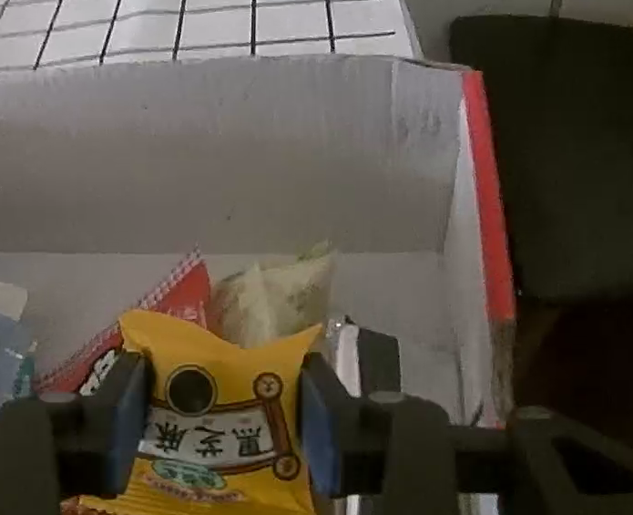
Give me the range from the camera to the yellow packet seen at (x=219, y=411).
Roughly 0.133m.

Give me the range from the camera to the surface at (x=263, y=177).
Roughly 0.260m.

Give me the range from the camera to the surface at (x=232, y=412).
Roughly 0.133m.

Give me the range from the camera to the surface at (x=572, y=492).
Roughly 0.070m.

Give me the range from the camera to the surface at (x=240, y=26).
Roughly 0.397m.

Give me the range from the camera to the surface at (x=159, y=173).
Roughly 0.261m.

